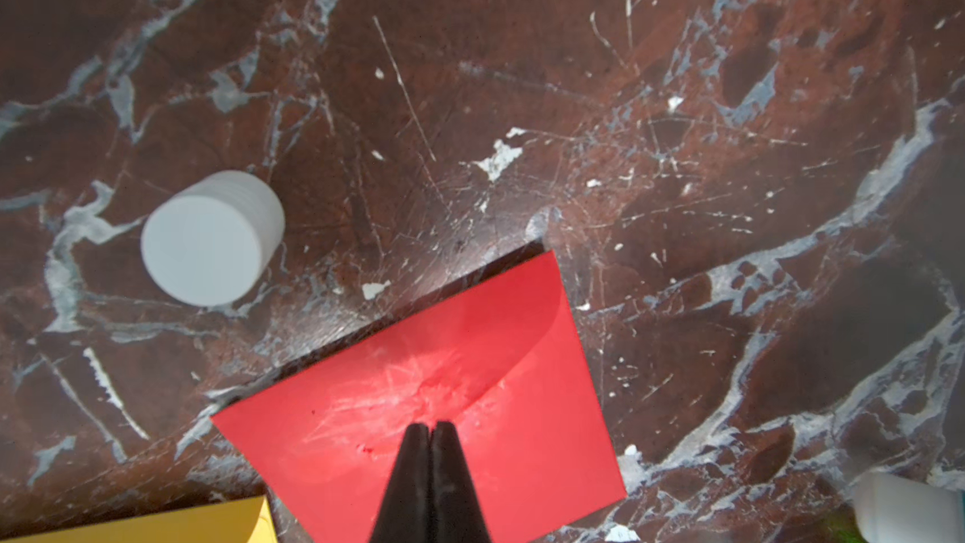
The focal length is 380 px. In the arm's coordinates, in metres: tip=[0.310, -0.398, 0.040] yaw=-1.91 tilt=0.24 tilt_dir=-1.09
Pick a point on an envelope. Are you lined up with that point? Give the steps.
Envelope: pixel (480, 363)
Spot straight below the gripper: (417, 372)
Offset right in the image ≈ 0.020 m
Offset up in the image ≈ 0.001 m
Image right, in the arm's axes = (cos(yaw), sin(yaw)) = (cos(-1.91), sin(-1.91)) = (-0.333, -0.943)
Image up, in the arm's axes = (-sin(yaw), cos(yaw)) = (0.943, -0.333)
Move = offset right × image right + offset up × image up = 0.020 × (-0.333, -0.943) + 0.001 × (0.943, -0.333) = (-0.006, -0.019) m
Target = tip + move = (0.310, -0.398) + (-0.006, -0.019) = (0.304, -0.417) m
Length of the move = √((-0.006)² + (-0.019)²) = 0.01992 m
Lined up (within 0.02 m)? 0.01992 < 0.02, so yes
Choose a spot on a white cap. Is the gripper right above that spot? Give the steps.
White cap: pixel (212, 236)
Spot straight below the gripper: (417, 372)
Offset right in the image ≈ -0.045 m
Offset up in the image ≈ 0.051 m
Image right, in the arm's axes = (cos(yaw), sin(yaw)) = (cos(-1.91), sin(-1.91)) = (-0.333, -0.943)
Image up, in the arm's axes = (-sin(yaw), cos(yaw)) = (0.943, -0.333)
Move = offset right × image right + offset up × image up = -0.045 × (-0.333, -0.943) + 0.051 × (0.943, -0.333) = (0.063, 0.025) m
Target = tip + move = (0.310, -0.398) + (0.063, 0.025) = (0.373, -0.373) m
Length of the move = √(0.063² + 0.025²) = 0.068 m
Lined up (within 0.02 m)? 0.068 ≥ 0.02, so no
